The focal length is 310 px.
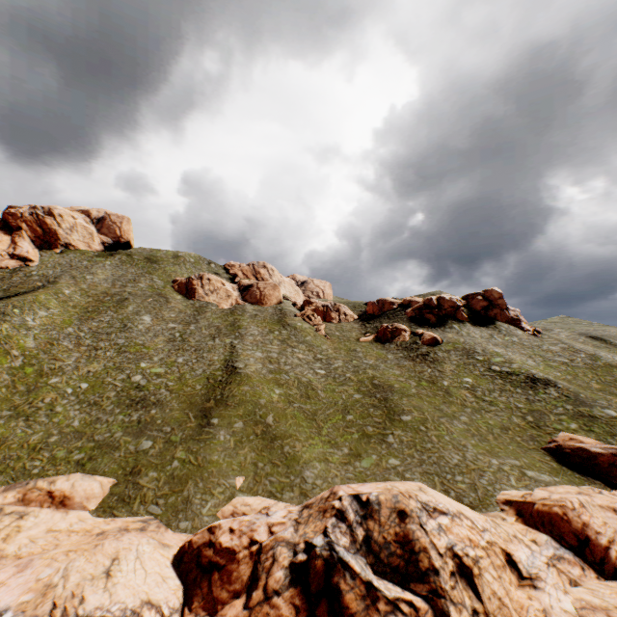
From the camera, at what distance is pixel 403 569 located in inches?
578

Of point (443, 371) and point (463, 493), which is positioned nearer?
point (463, 493)

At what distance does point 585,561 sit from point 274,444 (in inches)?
907

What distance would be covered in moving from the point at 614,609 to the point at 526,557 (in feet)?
12.1

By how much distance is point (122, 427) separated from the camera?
105 feet

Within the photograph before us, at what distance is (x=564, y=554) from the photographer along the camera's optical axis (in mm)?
18875

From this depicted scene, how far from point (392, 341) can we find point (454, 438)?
26841mm

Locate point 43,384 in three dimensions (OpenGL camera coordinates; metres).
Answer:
(-31.34, -8.96, -36.53)

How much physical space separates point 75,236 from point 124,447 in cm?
6956

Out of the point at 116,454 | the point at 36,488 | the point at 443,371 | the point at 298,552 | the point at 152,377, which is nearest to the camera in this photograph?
the point at 298,552

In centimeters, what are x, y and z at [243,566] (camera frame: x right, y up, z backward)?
(-332, -1317, -1576)

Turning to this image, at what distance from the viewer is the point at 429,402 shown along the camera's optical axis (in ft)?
124

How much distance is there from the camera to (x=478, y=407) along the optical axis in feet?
123

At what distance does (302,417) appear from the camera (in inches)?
1357

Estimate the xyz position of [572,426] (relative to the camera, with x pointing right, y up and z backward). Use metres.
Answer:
(28.61, -12.81, -33.47)

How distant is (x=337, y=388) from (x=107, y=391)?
28615 mm

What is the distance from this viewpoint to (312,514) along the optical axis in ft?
57.6

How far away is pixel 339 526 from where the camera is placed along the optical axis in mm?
16266

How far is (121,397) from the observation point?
36.5 metres

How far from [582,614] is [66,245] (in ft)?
322

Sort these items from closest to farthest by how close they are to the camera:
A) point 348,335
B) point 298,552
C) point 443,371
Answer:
point 298,552
point 443,371
point 348,335

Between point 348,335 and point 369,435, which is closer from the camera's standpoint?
point 369,435
